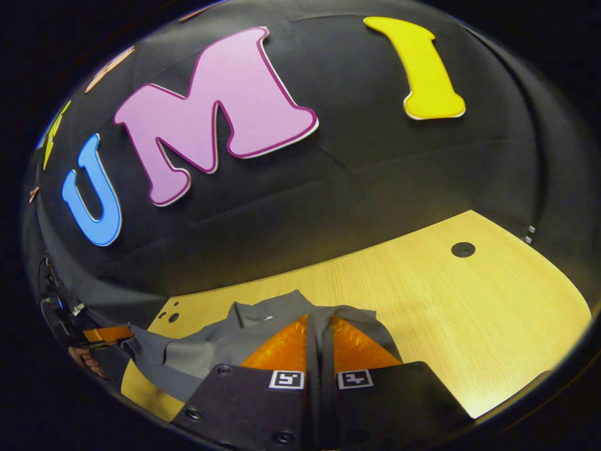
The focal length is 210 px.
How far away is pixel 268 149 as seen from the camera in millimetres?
305

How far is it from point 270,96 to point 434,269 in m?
0.454

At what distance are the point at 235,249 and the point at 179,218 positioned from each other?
154mm

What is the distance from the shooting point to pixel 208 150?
11.66 inches

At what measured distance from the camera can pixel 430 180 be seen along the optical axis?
35.8 cm

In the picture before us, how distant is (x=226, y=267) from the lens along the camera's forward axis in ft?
1.604

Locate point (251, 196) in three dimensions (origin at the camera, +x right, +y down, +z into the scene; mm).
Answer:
(-92, -60, 363)

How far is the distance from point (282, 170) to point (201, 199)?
170mm

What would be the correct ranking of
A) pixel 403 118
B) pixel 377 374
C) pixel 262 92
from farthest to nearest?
pixel 403 118, pixel 262 92, pixel 377 374

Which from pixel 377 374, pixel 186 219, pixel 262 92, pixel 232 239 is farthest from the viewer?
pixel 232 239

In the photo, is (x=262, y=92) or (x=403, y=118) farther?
(x=403, y=118)

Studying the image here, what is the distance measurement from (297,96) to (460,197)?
456mm

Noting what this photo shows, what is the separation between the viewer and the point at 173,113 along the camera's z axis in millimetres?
244

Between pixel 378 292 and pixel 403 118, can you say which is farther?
pixel 378 292

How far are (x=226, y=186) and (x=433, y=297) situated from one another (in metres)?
0.426

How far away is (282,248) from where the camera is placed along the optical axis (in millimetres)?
455

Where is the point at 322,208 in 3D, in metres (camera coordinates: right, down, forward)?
(0.043, -0.037, 0.391)

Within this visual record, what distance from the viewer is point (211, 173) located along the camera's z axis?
0.326 metres

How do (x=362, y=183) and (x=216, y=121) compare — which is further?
(x=362, y=183)

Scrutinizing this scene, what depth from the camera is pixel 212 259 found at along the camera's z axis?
46.5 centimetres

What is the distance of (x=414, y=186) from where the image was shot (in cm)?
36.7

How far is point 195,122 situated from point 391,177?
1.240 feet

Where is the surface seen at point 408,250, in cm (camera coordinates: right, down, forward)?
(24.4, 6.5, 40.5)
